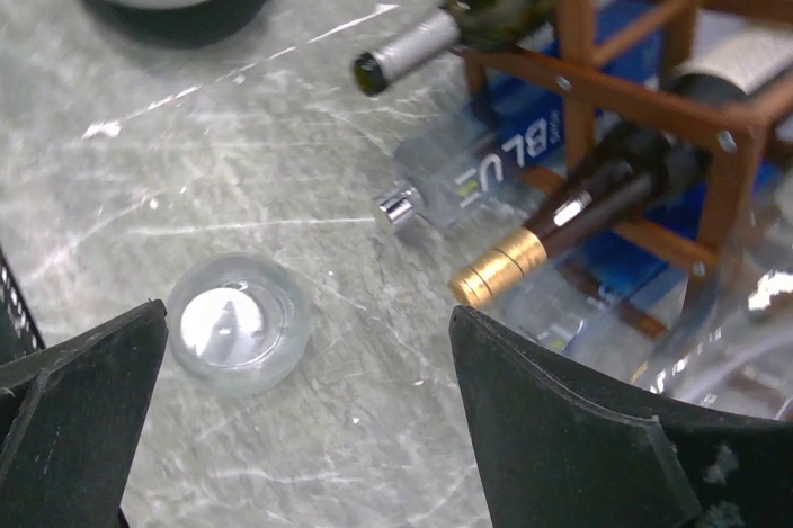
**Question:** quick check: the green bottle located at (486,16) left or right of the tool tip
**Answer:** That's right.

**Question:** What advance is still needed to bring the fingertips level with the brown bottle located at (642,167), in metres? A rough figure will do.
**Answer:** The brown bottle located at (642,167) is 0.17 m ahead.

**Question:** Project the fingertip-to-green bottle located at (486,16) vector onto the approach axis: how long is it, in metres? A rough figure will do.
**Answer:** The green bottle located at (486,16): 0.24 m.

**Question:** teleop check: sideways distance from claw to the wine rack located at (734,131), in metres? A rough figure will do.
**Answer:** It comes to 0.22 m right.

**Question:** What's the depth of the wine rack in this frame, in metres? A rough figure will do.
**Answer:** The depth is 0.25 m.

**Question:** What's the horizontal offset of the brown bottle located at (642,167) from the tool tip in this view, in metres? A rough figure will do.
**Answer:** About 0.22 m right, I think.

